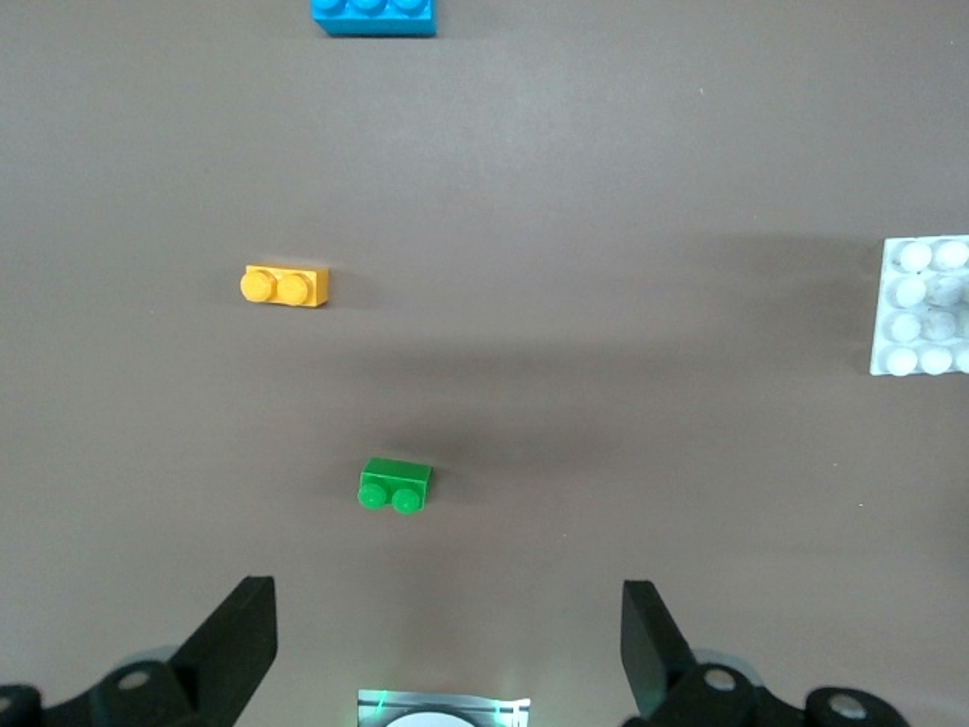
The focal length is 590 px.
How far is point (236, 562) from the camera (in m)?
0.615
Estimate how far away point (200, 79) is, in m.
0.497
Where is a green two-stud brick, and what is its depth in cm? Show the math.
Position in the image: (395, 483)
Edges: (361, 481), (425, 491)
Size in the image = √((425 − 361)² + (491 − 481)²) = 65 px
Actual size ≈ 6.0 cm
Distance = focal length × actual size ÷ size in the image = 590 × 6.0 ÷ 65 = 54.5 cm
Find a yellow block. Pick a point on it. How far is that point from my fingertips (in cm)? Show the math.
Where the fingertips would meet: at (452, 592), depth ≈ 16.4 cm
Yellow block: at (288, 287), depth ≈ 50.2 cm
Forward = object depth − fingertip depth = 50.2 − 16.4 = 33.8 cm
Right of the fingertips ≈ -16.2 cm
Down from the fingertips ≈ -13.3 cm
Distance = √(forward² + right² + down²) = √(33.8² + (-16.2)² + (-13.3)²) = 39.8 cm
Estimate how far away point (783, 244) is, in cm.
52.4
